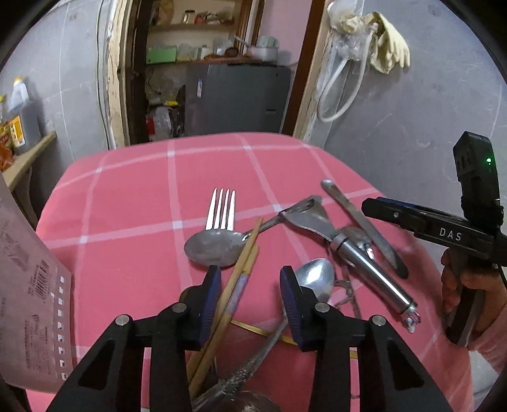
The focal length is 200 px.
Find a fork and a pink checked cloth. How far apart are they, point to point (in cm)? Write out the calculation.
Fork: pixel (214, 222), depth ≈ 17.5 cm
Pink checked cloth: pixel (118, 219), depth ≈ 15.9 cm
Offset in the image plane ≈ 9.5 cm
Depth offset = 17.5 - 15.9 = 1.6 cm
Straight-line distance = √(offset in the image plane² + depth offset²) = √(9.5² + 1.6²) = 9.6 cm
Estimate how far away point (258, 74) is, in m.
0.795
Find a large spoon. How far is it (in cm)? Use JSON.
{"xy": [214, 246], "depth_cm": 14.8}
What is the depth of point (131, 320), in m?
0.065
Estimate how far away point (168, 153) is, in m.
0.221
